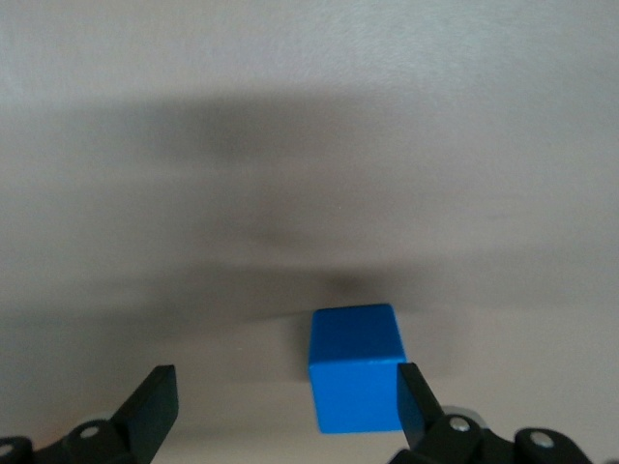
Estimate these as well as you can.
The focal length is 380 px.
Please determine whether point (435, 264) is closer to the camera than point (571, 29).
no

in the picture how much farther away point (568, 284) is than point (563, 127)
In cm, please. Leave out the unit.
3.2

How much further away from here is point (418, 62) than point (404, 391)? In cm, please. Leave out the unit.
4.1

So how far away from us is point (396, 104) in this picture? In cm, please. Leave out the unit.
18.3

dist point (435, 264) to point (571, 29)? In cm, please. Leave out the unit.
12.8

